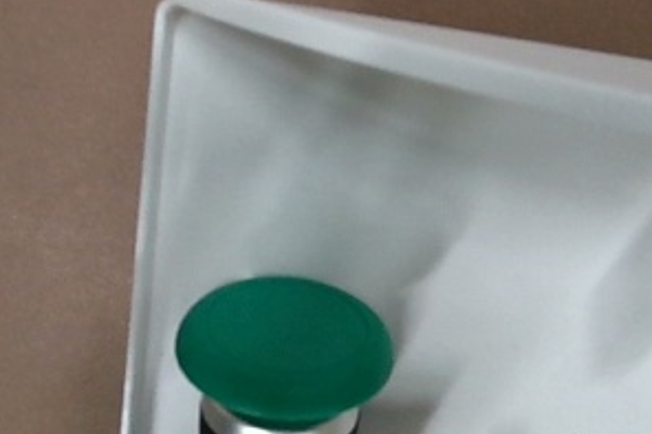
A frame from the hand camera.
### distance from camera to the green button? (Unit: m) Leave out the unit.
0.154

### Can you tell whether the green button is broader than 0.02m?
Yes

